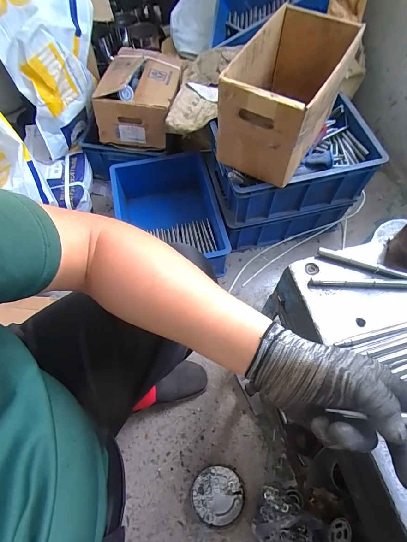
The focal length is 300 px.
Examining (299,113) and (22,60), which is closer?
(299,113)

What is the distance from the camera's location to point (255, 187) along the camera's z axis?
742 millimetres

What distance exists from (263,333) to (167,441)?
597 mm

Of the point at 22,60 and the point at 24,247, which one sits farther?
the point at 22,60

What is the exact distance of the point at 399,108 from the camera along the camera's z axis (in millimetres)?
1093

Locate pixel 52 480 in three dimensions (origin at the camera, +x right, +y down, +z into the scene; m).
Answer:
(-0.146, 0.202, 0.275)

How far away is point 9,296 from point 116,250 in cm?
11.2

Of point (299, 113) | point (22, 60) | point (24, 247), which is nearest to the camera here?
point (24, 247)

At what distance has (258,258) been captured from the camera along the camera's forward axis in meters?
0.967

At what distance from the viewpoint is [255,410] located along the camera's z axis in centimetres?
75.5

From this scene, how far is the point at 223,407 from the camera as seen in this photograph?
76.7 centimetres

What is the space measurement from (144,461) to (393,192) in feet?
3.809

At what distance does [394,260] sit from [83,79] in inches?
40.29

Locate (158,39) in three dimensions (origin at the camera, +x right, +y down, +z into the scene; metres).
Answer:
(-0.182, -0.920, 1.278)

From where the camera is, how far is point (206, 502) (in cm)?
66.8

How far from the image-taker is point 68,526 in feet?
0.896

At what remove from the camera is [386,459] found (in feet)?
1.127

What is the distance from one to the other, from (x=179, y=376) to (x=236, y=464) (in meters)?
0.254

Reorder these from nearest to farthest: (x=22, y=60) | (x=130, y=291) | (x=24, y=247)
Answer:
(x=24, y=247) < (x=130, y=291) < (x=22, y=60)

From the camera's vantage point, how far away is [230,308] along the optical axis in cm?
31.7

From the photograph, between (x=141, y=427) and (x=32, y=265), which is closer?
(x=32, y=265)

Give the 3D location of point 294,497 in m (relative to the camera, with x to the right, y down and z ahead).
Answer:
(0.209, 0.526, 0.664)

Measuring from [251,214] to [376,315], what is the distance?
0.478 m
